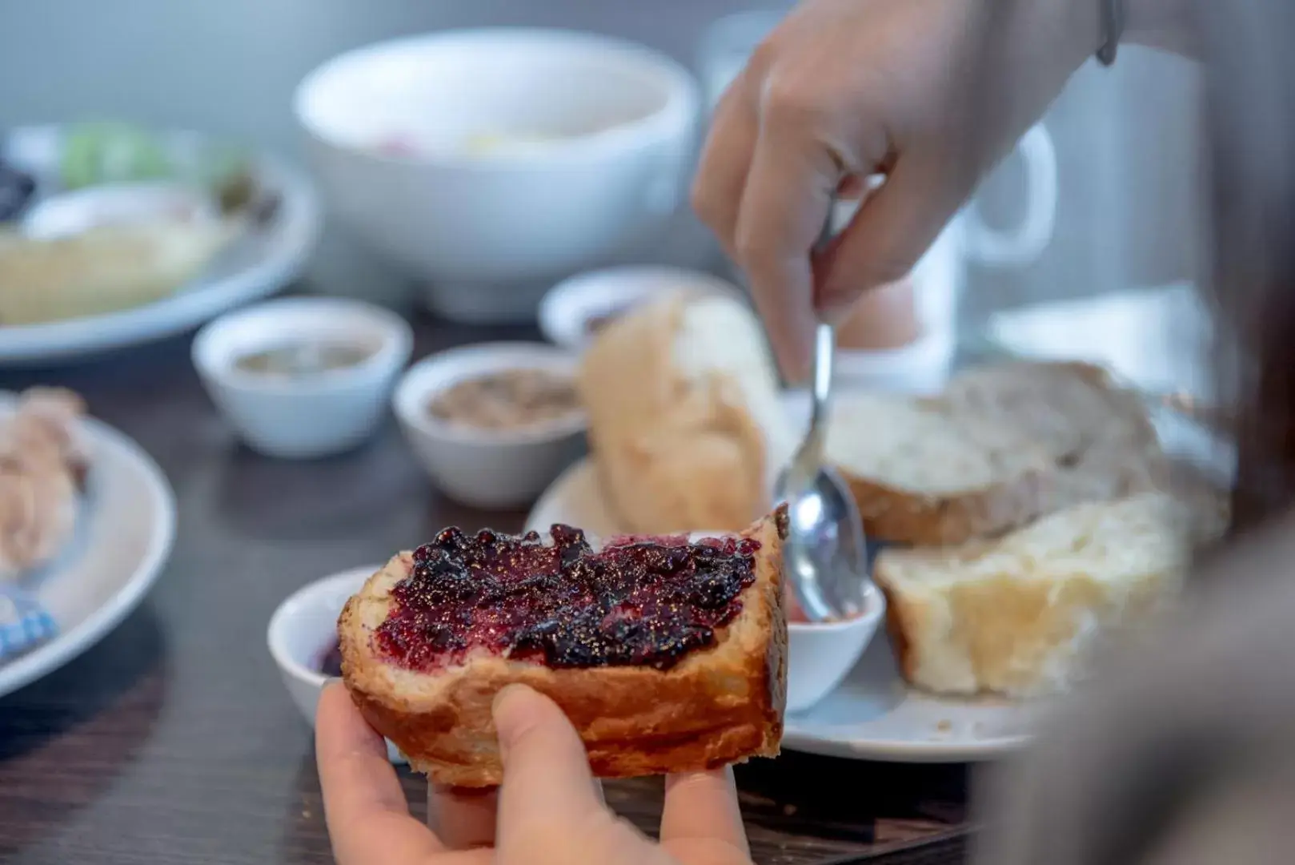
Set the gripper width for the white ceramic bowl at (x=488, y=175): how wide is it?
The white ceramic bowl at (x=488, y=175): about 0.155 metres.
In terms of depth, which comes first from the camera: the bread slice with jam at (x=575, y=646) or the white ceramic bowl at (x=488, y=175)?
I'd say the bread slice with jam.
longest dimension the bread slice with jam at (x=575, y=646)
Somewhere around 0.106 metres.
